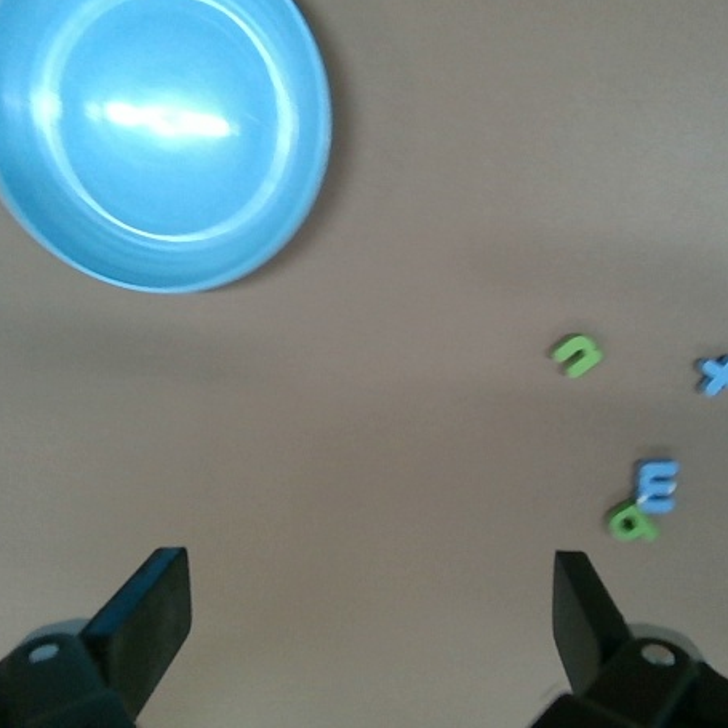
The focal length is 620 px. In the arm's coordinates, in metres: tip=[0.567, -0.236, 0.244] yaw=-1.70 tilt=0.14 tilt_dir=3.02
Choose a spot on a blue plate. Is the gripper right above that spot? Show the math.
Blue plate: pixel (146, 96)
Where the gripper would land: (393, 362)
Offset right in the picture: about -0.138 m
Offset up in the picture: about 0.165 m
Picture right, in the arm's axes = (cos(yaw), sin(yaw)) = (cos(-1.70), sin(-1.70)) = (-0.129, -0.992)
Picture up, in the arm's axes = (-sin(yaw), cos(yaw)) = (0.992, -0.129)
Move = offset right * picture right + offset up * picture up = -0.138 * (-0.129, -0.992) + 0.165 * (0.992, -0.129) = (0.181, 0.116) m
Goal = tip + move = (0.567, -0.236) + (0.181, 0.116) = (0.748, -0.120) m
Distance to move = sqrt(0.181^2 + 0.116^2) = 0.215 m
Lined up (within 0.02 m)? 0.215 >= 0.02, so no
